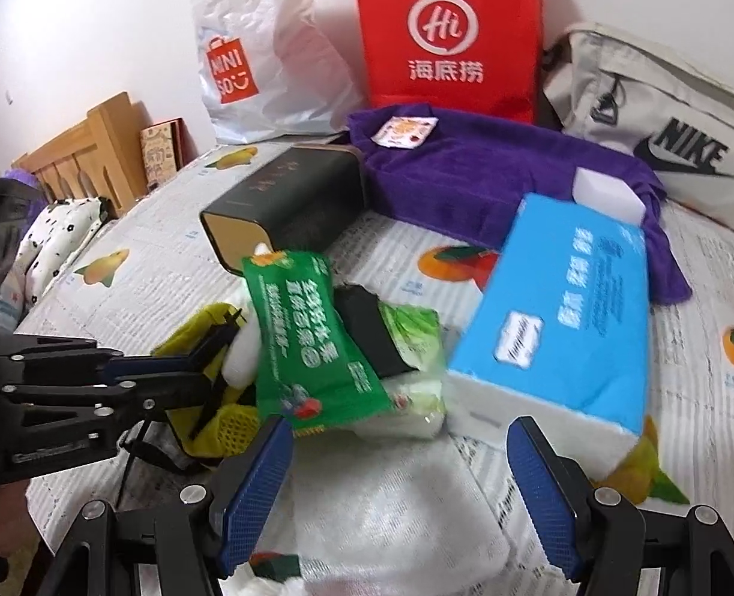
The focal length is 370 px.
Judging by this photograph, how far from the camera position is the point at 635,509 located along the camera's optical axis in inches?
2.18

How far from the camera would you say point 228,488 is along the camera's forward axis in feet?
0.25

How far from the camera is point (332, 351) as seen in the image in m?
0.17

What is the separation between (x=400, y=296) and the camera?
9.90 inches

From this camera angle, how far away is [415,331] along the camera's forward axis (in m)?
0.19

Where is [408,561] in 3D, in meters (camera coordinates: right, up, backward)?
(0.016, -0.115, -0.131)

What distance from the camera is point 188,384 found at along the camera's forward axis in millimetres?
165

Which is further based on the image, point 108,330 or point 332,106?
point 332,106

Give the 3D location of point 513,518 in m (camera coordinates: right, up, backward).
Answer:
(0.065, -0.100, -0.137)

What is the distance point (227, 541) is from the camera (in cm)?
6.2

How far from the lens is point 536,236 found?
0.624 ft

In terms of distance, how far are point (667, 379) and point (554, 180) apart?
0.24 m

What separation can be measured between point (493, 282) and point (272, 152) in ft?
1.35

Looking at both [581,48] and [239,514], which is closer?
[239,514]

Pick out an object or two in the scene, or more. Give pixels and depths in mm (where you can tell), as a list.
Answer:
- wooden headboard (87, 157)
- green packet (303, 349): 172 mm
- blue tissue pack (567, 319): 143 mm
- clear plastic bag (393, 535)

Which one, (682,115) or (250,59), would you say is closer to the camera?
(682,115)

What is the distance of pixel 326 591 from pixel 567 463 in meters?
0.12

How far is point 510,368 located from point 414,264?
14.9cm
